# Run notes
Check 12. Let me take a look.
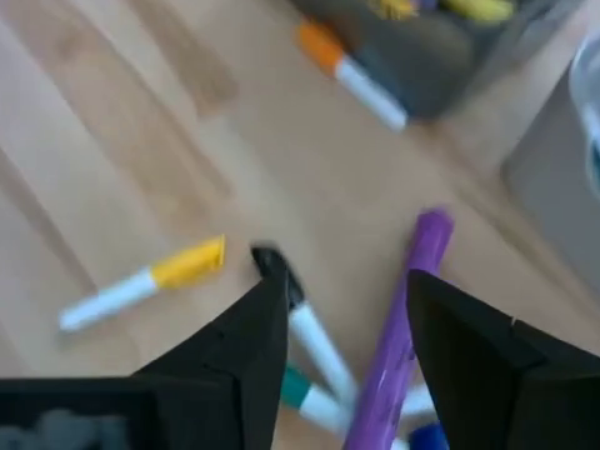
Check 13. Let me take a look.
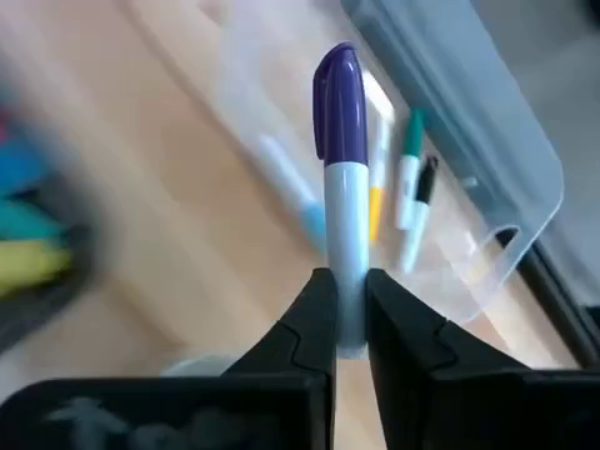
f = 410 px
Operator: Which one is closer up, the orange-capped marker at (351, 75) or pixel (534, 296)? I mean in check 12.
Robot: pixel (534, 296)
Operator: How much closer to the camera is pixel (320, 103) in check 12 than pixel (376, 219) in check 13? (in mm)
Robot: 45 mm
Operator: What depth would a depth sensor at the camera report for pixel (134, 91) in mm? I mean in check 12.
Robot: 247 mm
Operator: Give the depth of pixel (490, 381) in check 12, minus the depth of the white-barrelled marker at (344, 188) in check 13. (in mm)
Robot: -32 mm
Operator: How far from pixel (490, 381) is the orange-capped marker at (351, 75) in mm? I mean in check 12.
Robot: 199 mm
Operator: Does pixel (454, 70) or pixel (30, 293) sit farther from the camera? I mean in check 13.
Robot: pixel (454, 70)
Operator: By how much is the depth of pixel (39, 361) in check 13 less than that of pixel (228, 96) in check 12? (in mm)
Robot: 46 mm
